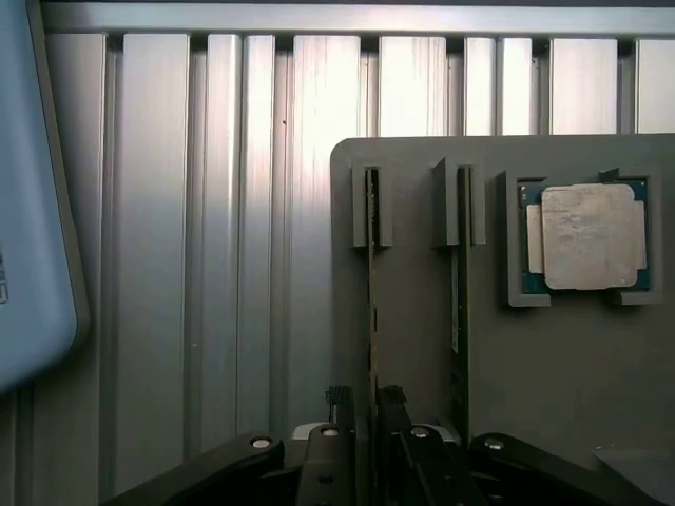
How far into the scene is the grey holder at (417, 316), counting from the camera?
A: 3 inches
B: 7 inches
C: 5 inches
B
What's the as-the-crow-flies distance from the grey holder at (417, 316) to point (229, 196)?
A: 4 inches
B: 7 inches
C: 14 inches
A
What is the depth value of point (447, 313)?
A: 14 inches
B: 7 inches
B
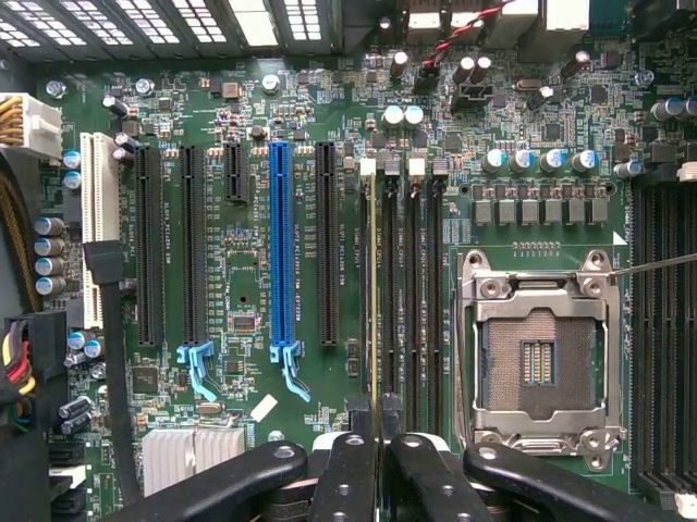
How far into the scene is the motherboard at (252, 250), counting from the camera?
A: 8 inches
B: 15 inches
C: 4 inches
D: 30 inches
A
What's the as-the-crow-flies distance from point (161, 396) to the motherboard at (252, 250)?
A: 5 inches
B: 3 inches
B
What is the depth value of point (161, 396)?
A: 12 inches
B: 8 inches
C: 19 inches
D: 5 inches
B
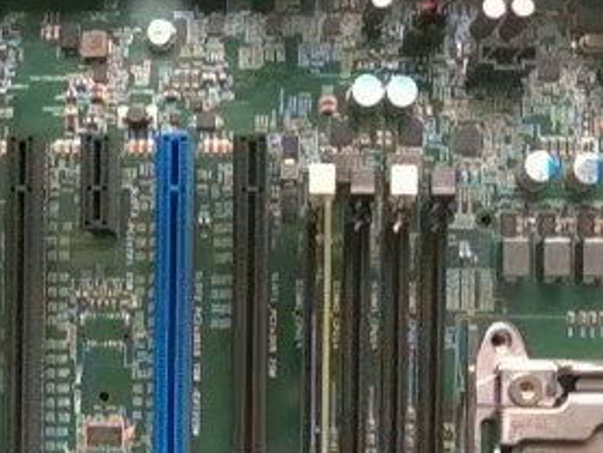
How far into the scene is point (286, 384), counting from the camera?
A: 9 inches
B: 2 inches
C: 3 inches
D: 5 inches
A
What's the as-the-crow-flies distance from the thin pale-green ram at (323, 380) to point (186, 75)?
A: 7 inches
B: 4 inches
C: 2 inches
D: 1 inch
B
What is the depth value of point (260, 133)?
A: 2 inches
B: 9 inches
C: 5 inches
B
